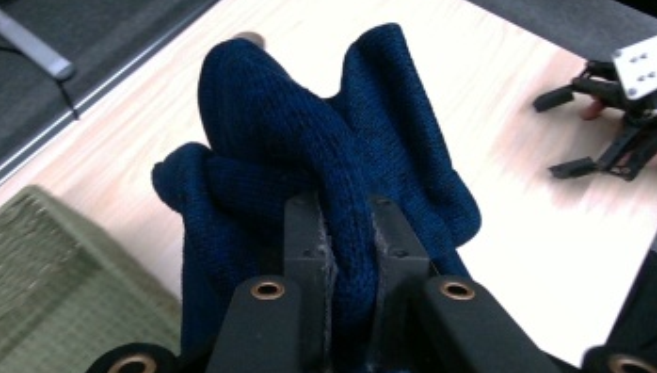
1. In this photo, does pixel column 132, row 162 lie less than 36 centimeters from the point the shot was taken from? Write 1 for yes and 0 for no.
0
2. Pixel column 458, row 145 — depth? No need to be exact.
49 centimeters
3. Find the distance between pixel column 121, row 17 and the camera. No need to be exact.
147 centimeters
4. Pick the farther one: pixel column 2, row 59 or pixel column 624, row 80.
Pixel column 2, row 59
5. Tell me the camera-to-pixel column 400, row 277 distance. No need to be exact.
8 centimeters
